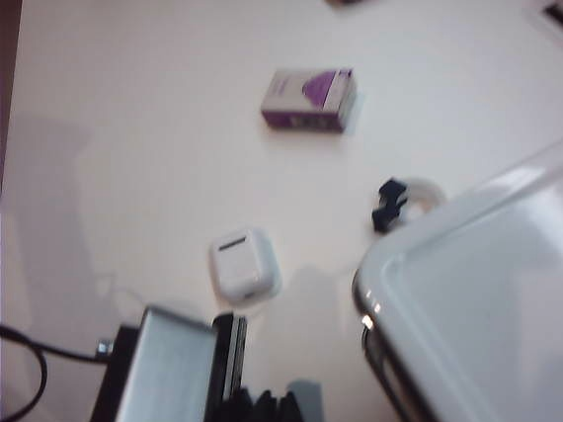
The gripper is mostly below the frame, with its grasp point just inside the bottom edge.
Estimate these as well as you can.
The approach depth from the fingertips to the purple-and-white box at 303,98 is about thirty-three centimetres.
